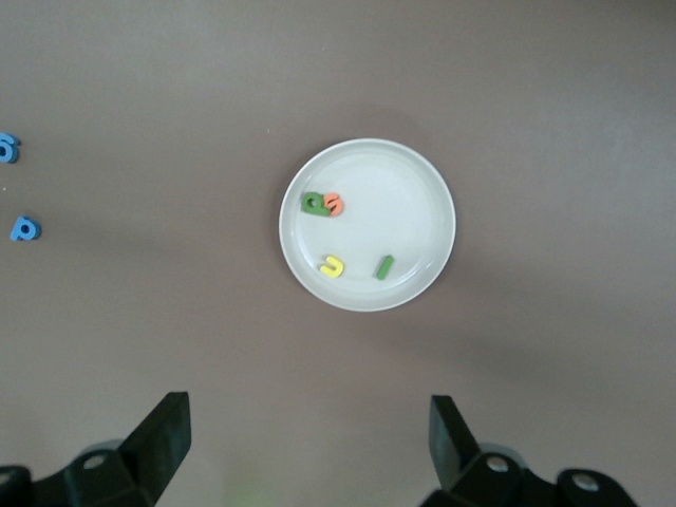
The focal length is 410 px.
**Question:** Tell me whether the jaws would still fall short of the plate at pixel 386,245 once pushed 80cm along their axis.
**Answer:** No.

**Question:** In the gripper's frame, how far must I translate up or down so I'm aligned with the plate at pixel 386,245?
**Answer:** 3.4cm up.

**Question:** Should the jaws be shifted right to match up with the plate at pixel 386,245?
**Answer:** Yes.

